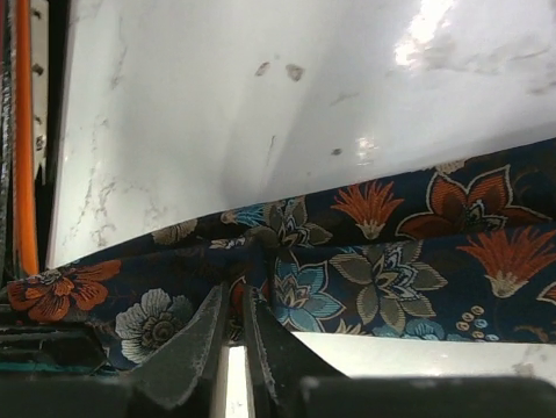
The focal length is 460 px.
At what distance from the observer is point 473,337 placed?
123 millimetres

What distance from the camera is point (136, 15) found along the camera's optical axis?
0.165 metres

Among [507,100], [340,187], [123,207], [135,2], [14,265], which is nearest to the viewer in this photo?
[507,100]

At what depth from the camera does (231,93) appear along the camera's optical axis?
0.156 m

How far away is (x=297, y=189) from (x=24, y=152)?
133 mm

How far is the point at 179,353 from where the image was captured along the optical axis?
8.8 cm

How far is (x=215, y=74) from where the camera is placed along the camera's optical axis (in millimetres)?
157

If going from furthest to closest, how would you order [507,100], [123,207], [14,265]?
[14,265]
[123,207]
[507,100]

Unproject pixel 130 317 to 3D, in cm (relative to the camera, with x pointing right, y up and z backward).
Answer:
(-4.2, -3.1, -12.5)

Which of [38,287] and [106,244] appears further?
[106,244]

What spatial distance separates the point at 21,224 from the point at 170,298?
14.6 centimetres

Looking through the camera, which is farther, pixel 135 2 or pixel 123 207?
pixel 123 207

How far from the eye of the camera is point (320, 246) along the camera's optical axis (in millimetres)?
148

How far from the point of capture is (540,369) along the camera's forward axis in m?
0.135

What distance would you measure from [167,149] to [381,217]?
0.091 meters

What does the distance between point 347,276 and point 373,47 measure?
65mm

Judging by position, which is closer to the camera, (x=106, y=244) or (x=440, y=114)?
(x=440, y=114)

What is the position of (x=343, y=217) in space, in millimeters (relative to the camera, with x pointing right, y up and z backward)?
(20, -3, -141)

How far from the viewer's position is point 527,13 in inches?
4.29

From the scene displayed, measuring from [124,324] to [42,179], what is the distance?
13.7cm

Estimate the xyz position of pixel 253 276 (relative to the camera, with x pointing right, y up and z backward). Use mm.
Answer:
(-8, -21, -139)

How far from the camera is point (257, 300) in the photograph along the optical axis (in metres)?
0.127

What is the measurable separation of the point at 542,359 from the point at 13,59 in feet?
0.692
